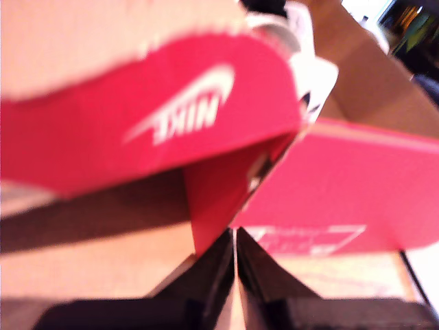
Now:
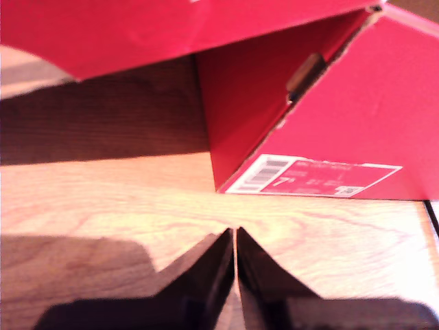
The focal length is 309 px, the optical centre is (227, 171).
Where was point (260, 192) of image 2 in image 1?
hidden
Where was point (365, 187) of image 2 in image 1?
[338, 246]
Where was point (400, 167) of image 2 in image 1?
[365, 225]
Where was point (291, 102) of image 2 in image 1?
[250, 191]
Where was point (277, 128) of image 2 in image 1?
[242, 211]
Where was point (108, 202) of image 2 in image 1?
[94, 283]
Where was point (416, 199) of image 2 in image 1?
[391, 250]
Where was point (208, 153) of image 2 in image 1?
[189, 224]
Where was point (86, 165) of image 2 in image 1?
[74, 247]
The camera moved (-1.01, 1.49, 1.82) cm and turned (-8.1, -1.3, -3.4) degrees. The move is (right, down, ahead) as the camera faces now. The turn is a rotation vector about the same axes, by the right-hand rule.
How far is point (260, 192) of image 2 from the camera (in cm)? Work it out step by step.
Same point in image 1: hidden, so can't triangulate
Depth ≈ 17.7 cm
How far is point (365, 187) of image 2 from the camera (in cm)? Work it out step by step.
Same point in image 1: (338, 246)
Lens distortion: small
With the camera's turn undone = (338, 246) rotated by (8.1, 1.3, 3.4) degrees = (340, 208)
Disparity in x = 340 - 365 = -25 px
Pixels from centre = 340 - 227 = 113 px
Depth = (focal length · move right - pixels from centre · move ahead) / disparity = (309 · (-1.01) - 113 · 1.82) / (-25) = (-312.09 - 205.66) / (-25) = -517.75 / (-25) = 20.7 cm
